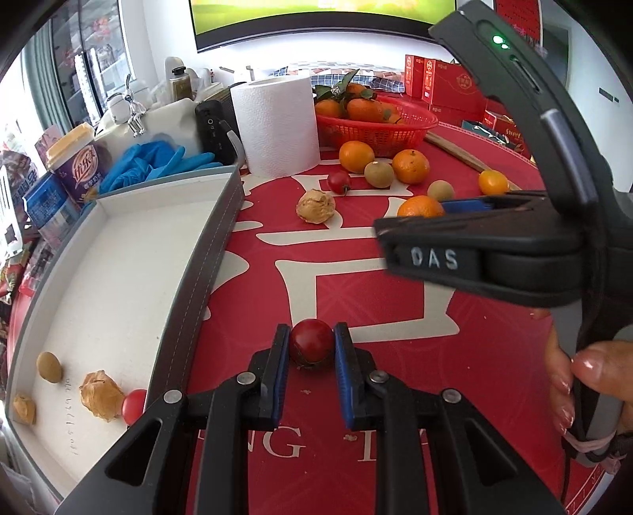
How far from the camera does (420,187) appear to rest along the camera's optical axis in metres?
0.22

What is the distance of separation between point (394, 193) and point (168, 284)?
0.684ft

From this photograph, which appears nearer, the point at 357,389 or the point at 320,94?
the point at 357,389

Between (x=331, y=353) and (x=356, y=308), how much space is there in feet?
0.12

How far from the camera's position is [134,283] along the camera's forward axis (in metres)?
0.16

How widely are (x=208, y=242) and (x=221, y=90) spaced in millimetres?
284

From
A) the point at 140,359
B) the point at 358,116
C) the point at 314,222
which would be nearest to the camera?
the point at 140,359

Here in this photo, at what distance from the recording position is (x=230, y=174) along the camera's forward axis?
0.646 ft

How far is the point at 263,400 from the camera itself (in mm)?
69

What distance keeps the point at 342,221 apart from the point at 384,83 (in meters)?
1.54

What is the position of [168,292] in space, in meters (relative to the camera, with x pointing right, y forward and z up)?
(-0.104, 0.155, -0.017)

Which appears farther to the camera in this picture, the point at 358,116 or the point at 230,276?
the point at 358,116

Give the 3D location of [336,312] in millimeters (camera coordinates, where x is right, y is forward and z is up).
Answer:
(15, 142, -25)

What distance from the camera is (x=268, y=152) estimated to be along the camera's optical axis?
0.722 feet

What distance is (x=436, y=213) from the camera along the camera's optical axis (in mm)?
146

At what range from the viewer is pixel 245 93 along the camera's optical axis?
0.564 ft

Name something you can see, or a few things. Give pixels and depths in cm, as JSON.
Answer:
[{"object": "cherry tomato", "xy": [311, 342], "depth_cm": 10.9}, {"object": "tray", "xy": [131, 238], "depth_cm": 19.9}]

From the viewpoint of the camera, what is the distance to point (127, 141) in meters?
0.21
